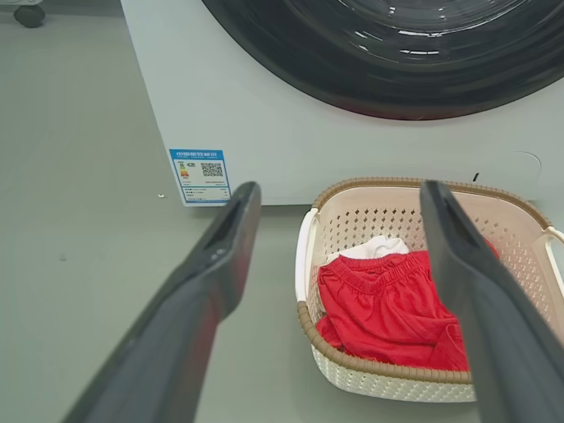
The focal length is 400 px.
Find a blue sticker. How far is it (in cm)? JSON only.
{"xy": [199, 165], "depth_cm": 54.3}
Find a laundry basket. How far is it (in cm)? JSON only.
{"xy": [367, 206], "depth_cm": 51.6}
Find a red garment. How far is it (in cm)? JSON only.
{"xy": [389, 324], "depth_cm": 46.4}
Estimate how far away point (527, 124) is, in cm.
52.8
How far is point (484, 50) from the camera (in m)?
0.425
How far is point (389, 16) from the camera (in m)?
0.414
